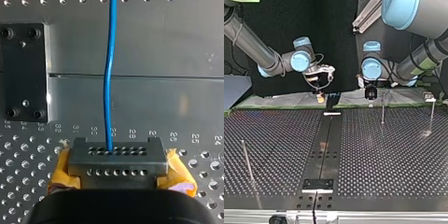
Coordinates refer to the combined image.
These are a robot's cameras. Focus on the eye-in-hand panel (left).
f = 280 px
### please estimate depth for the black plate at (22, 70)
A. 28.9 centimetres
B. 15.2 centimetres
A

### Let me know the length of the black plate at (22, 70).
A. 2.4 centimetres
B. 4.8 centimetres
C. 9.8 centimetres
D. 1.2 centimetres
C

